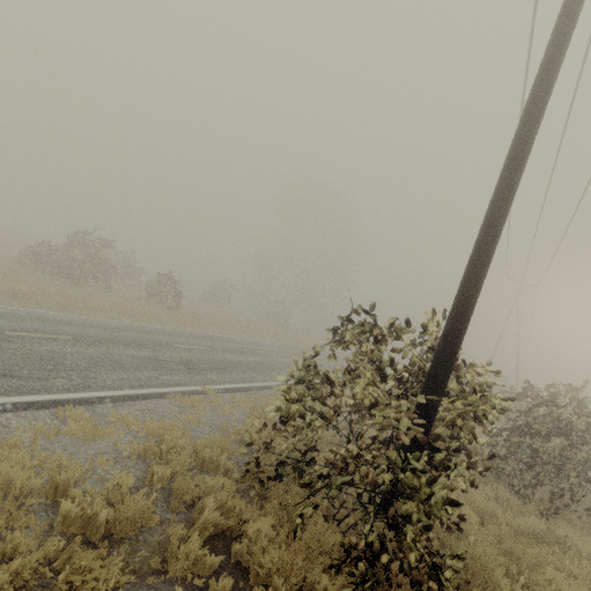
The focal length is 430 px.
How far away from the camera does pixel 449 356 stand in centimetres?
503

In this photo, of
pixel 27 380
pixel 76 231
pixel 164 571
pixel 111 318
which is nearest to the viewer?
pixel 164 571

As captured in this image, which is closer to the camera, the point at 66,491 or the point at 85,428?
the point at 66,491

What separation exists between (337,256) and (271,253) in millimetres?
8883

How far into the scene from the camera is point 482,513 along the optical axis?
9134 millimetres

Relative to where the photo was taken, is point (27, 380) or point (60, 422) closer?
point (60, 422)

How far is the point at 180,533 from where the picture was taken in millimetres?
5376

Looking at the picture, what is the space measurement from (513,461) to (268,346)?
15594 millimetres

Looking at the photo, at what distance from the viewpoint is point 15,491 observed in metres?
4.48

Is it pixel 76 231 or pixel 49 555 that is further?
pixel 76 231

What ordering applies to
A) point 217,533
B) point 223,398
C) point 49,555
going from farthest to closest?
point 223,398 > point 217,533 > point 49,555

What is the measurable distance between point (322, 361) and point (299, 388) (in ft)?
65.7

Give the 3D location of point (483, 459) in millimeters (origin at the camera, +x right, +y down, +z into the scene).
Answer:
(2437, 2114, 5400)

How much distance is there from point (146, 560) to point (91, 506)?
0.89m

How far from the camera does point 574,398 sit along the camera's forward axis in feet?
35.0

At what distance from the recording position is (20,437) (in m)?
6.17

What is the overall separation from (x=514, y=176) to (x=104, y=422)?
7659mm

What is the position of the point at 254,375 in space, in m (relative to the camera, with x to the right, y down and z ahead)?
(-1.42, 2.89, 15.63)

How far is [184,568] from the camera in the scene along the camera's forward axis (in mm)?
4874

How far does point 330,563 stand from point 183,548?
6.34 ft

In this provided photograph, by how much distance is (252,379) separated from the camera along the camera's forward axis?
48.8 ft
